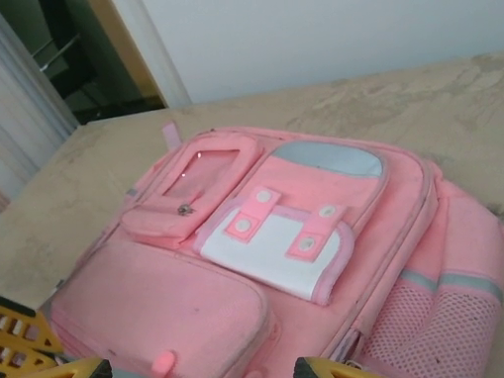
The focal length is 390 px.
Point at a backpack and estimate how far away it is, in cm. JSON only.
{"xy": [265, 247], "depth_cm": 28.5}
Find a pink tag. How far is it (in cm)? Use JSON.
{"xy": [263, 198], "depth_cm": 32.0}
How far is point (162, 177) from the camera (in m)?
0.44
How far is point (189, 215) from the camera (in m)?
0.34
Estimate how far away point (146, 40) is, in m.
0.72
